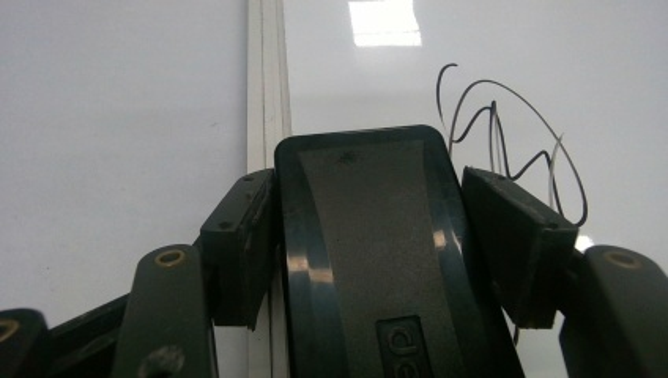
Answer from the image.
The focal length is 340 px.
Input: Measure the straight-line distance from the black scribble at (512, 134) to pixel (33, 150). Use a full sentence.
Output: The straight-line distance between the black scribble at (512, 134) and pixel (33, 150) is 20.0 cm.
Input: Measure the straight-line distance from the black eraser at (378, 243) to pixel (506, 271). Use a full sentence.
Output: The straight-line distance between the black eraser at (378, 243) and pixel (506, 271) is 2.8 cm.
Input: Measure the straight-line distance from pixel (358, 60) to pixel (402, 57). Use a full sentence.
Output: The straight-line distance between pixel (358, 60) and pixel (402, 57) is 2.1 cm.
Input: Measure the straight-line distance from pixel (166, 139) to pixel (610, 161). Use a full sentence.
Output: The straight-line distance between pixel (166, 139) and pixel (610, 161) is 18.4 cm.
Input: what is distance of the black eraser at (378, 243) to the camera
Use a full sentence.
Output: The black eraser at (378, 243) lies at roughly 8.0 cm from the camera.
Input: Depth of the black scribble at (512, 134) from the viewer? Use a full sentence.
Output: The distance from the camera to the black scribble at (512, 134) is 14.3 cm.
